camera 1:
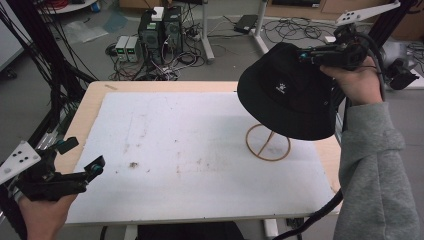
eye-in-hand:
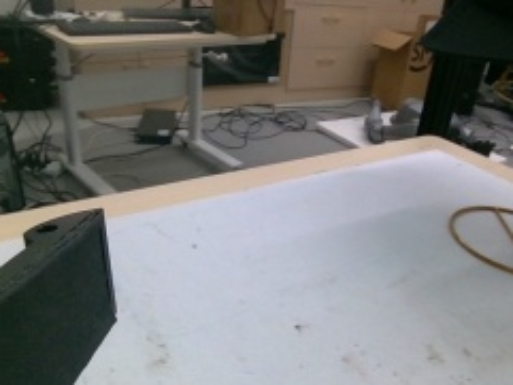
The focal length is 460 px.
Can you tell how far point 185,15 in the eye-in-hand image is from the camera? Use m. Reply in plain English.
The z-distance from the camera to point 185,15 in the eye-in-hand image is 1.97 m.

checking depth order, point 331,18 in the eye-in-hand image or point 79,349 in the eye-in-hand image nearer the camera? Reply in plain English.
Between point 331,18 in the eye-in-hand image and point 79,349 in the eye-in-hand image, the one more in the foreground is point 79,349 in the eye-in-hand image.

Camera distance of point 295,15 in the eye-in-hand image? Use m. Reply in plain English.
In camera coordinates, point 295,15 in the eye-in-hand image has a depth of 3.10 m.

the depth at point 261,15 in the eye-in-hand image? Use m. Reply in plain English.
The distance from the camera to point 261,15 in the eye-in-hand image is 1.83 m.

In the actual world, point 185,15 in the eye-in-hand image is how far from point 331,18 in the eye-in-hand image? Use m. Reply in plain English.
Going straight from point 185,15 in the eye-in-hand image to point 331,18 in the eye-in-hand image covers 1.55 m.

